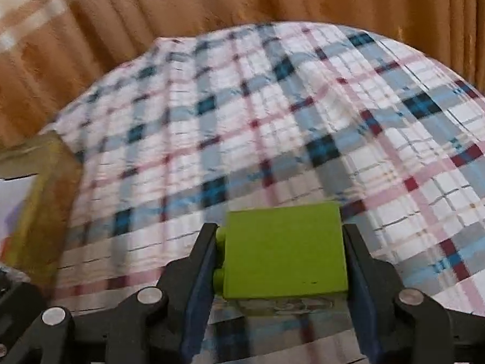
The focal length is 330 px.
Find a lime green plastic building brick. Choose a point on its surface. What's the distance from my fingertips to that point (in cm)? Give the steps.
Where the fingertips would meet: pixel (280, 238), depth ≈ 12.9 cm
Lime green plastic building brick: pixel (280, 253), depth ≈ 9.7 cm
Ahead = object depth - fingertip depth = 9.7 - 12.9 = -3.2 cm
Right of the fingertips ≈ 0.0 cm
Down from the fingertips ≈ -0.4 cm
Total distance = √(ahead² + right² + down²) = √((-3.2)² + 0.0² + (-0.4)²) = 3.2 cm
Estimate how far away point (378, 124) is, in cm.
21.5
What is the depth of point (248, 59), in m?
0.335
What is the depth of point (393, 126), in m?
0.211
